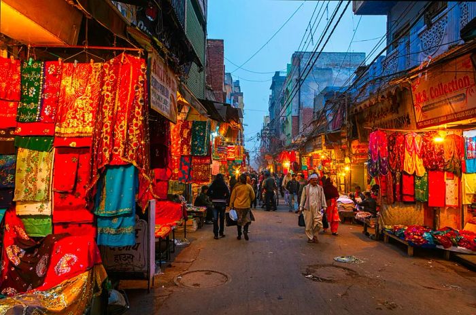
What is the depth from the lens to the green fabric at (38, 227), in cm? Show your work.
Edge pixels: (21, 220), (51, 220)
True size parallel to the image plane ≈ 36.3 cm
Size in pixels = 51 - 21 = 30 px
Focal length ≈ 330 px
Distance from the camera = focal length × true size / size in pixels = 330 × 36.3 / 30 = 399.3 cm
